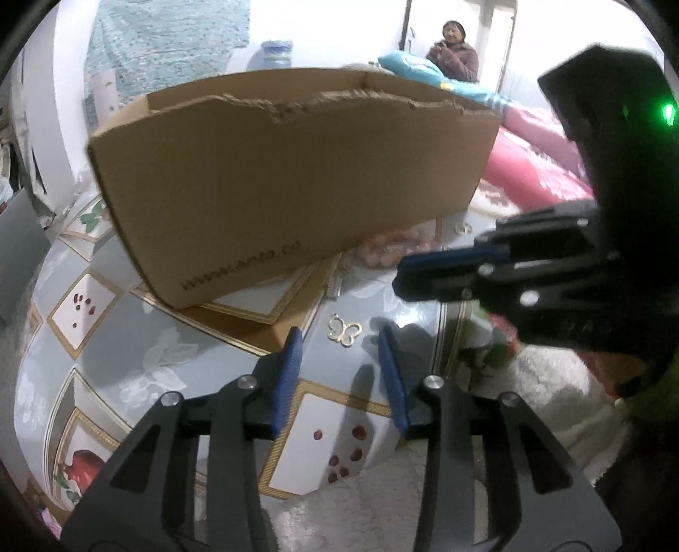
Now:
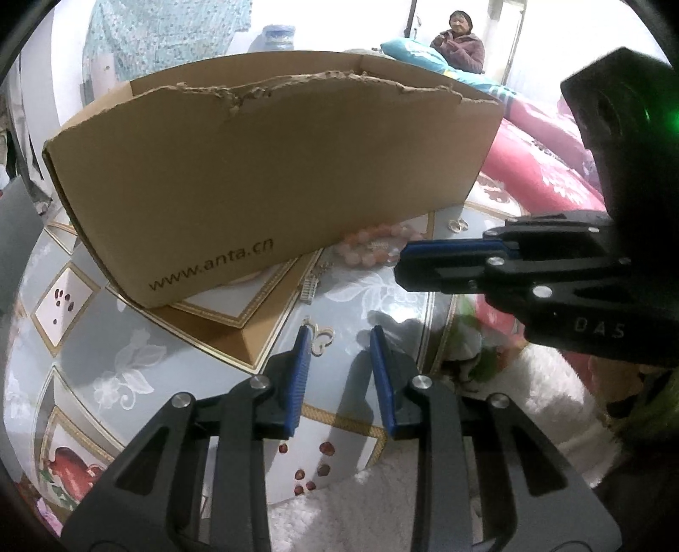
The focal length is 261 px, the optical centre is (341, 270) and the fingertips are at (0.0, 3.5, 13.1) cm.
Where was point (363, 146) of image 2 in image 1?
[380, 157]
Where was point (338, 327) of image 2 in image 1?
[364, 321]
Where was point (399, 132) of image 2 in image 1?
[410, 144]
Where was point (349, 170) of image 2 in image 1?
[370, 180]
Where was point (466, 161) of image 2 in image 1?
[468, 170]
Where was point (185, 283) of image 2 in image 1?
[216, 284]
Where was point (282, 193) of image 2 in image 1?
[312, 200]
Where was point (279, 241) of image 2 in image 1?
[305, 244]
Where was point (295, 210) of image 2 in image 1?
[322, 215]
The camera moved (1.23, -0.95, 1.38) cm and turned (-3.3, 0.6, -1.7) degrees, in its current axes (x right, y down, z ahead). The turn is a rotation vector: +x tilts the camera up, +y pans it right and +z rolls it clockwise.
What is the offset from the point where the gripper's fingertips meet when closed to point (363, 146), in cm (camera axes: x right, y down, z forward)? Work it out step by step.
Same point in image 1: (380, 157)
Lens distortion: too large to triangulate
Depth by eye ≈ 12.4 cm
Right of the camera ≈ 1.1 cm
Down from the camera ≈ -6.4 cm
Offset = (right, down, depth) − fingertips = (1.1, -6.4, 12.4) − (0.0, 3.5, 13.1) = (1.1, -9.9, -0.7) cm
Is that point where the fingertips would close? no
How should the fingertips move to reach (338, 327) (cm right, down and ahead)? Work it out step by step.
Same point in image 1: (364, 321)
Lens distortion: small
Without the rotation = (364, 321) rotated by (3.3, -0.6, 1.7) degrees = (360, 306)
Parallax in x = 360 − 338 = 22 px
Pixels from centre = 360 − 341 = 19 px
Depth = (focal length × move right − pixels from centre × move ahead) / parallax = (261 × 1.23 − 19 × 1.38) / 22 = (321.03 − 26.22) / 22 = 294.81 / 22 = 13.4 cm
Right of the camera = (x − centre x) × depth / focal length = (338 − 341) × 13.4 / 261 = -0.2 cm
Down from the camera = (y − centre y) × depth / focal length = (327 − 270) × 13.4 / 261 = 2.9 cm
Offset = (right, down, depth) − fingertips = (-0.2, 2.9, 13.4) − (0.0, 3.5, 13.1) = (-0.2, -0.6, 0.3) cm
Is that point where the fingertips would close? yes
